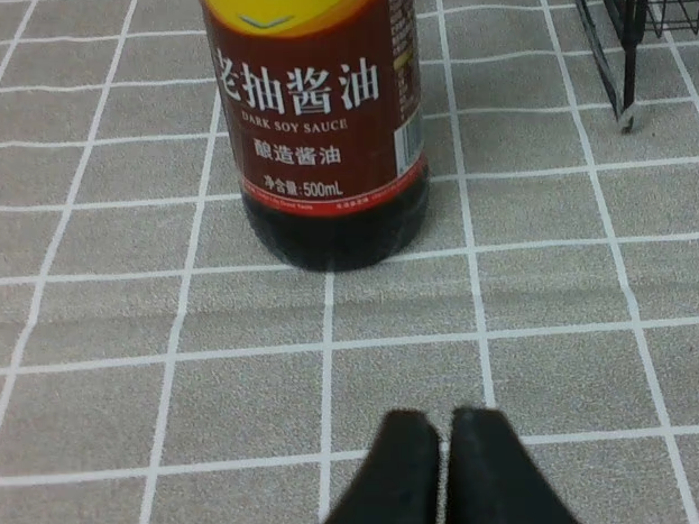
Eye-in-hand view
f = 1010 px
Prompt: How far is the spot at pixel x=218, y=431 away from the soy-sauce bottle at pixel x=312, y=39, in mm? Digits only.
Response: 122

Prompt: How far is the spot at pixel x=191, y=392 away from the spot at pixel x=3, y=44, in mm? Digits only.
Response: 252

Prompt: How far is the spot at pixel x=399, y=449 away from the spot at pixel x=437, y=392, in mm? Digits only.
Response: 214

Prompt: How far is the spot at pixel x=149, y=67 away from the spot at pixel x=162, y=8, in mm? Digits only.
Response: 53

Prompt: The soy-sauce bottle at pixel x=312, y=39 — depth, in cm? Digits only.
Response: 28.1

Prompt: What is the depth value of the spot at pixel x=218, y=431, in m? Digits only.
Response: 0.314

